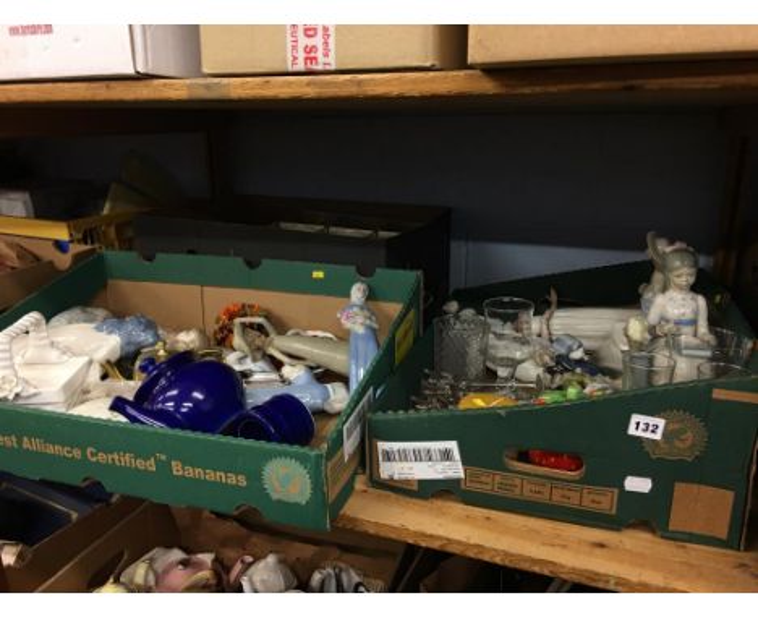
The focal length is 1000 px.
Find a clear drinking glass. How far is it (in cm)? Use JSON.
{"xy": [509, 332], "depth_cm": 171.0}
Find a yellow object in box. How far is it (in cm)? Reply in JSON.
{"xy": [485, 401], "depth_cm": 149.6}
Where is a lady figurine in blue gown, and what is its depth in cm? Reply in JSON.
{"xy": [360, 332], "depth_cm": 158.6}
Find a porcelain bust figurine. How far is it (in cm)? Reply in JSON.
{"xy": [672, 310], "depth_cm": 152.9}
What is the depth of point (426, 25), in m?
1.300
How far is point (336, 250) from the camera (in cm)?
171.7
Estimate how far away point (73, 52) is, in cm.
147.3
